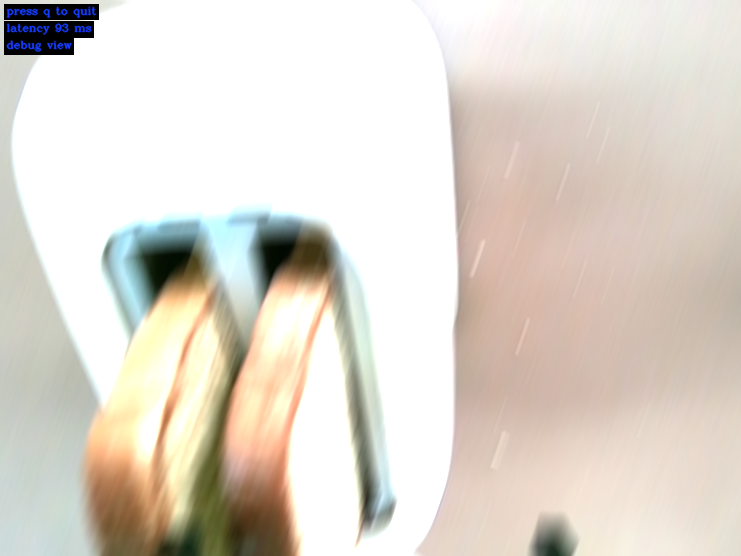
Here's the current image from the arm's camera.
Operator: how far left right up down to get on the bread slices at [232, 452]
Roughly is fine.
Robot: Left 33mm, up 32mm.
